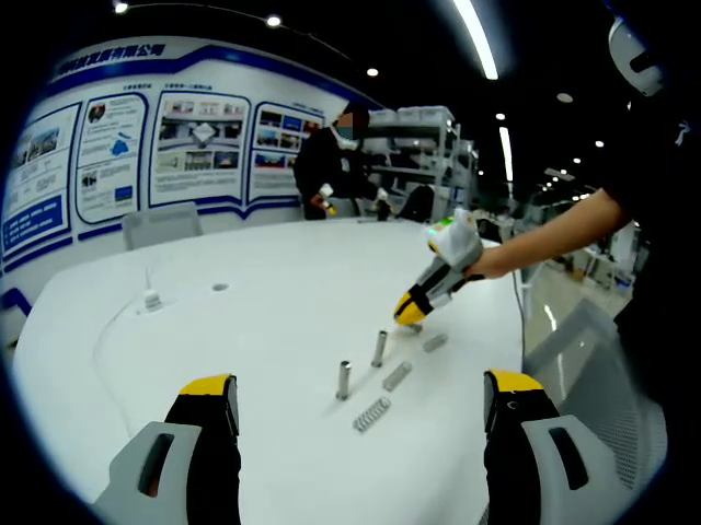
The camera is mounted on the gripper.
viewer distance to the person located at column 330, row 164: 146.4 cm
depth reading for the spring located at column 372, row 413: 22.8 cm
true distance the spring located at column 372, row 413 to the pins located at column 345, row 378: 5.5 cm
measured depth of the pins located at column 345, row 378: 23.8 cm
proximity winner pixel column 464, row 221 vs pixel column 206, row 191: pixel column 464, row 221
